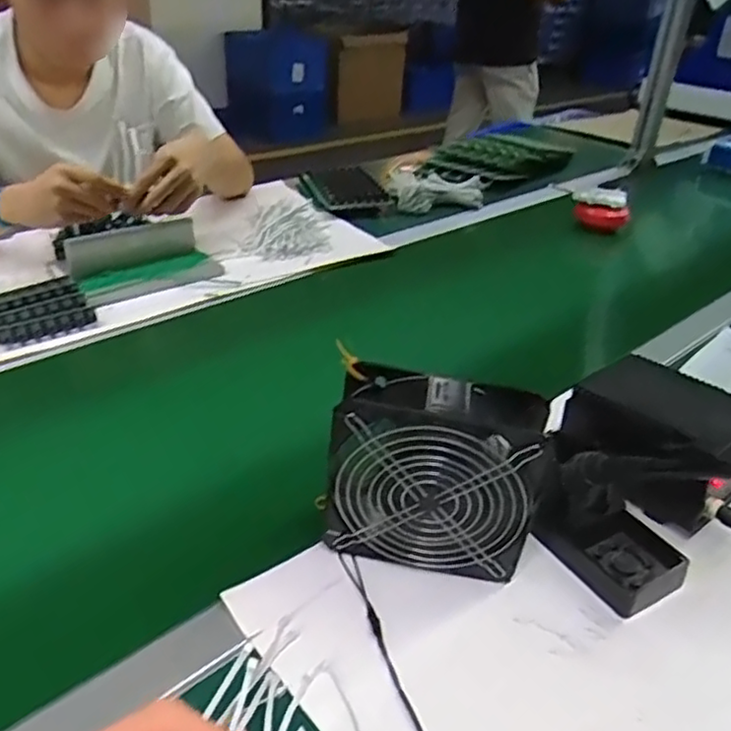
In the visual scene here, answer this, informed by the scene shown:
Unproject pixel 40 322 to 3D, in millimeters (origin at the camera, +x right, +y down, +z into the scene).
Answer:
(-366, -48, 773)

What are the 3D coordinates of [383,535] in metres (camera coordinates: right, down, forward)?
(0.014, 0.128, 0.518)

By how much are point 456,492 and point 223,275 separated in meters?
0.564

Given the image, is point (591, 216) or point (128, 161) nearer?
point (128, 161)

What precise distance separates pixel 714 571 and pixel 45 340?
2.306ft

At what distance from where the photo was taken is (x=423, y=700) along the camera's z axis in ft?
1.458

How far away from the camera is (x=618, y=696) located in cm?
44.8

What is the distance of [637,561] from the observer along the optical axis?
0.538 metres

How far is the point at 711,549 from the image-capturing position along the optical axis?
556 millimetres

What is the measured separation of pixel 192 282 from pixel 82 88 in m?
0.432

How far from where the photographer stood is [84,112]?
110.5cm

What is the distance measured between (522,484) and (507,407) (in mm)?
55

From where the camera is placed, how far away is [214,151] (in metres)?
1.120

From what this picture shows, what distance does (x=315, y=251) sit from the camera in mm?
1015

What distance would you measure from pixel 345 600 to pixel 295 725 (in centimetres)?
9.7

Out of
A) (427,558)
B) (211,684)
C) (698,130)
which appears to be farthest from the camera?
(698,130)

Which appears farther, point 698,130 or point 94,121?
point 698,130

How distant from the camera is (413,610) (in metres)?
0.493

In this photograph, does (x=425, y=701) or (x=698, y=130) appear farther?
(x=698, y=130)

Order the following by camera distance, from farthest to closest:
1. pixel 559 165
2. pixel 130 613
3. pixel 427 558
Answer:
pixel 559 165, pixel 130 613, pixel 427 558

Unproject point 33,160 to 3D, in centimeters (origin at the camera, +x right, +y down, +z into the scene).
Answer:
(-52.2, -32.3, 107.9)

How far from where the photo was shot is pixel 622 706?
0.443 metres

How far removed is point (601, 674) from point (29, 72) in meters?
1.100
